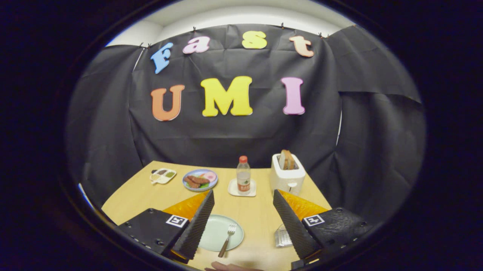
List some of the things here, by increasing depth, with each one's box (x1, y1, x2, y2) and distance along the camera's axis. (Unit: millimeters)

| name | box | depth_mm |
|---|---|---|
| white toaster | [270, 154, 306, 196] | 410 |
| plastic bottle | [236, 155, 251, 195] | 457 |
| white tray | [228, 178, 256, 197] | 533 |
| white tray | [150, 168, 177, 184] | 538 |
| cooked meat | [187, 175, 209, 184] | 561 |
| yellow letter | [201, 76, 253, 117] | 738 |
| pink letter | [281, 77, 305, 114] | 747 |

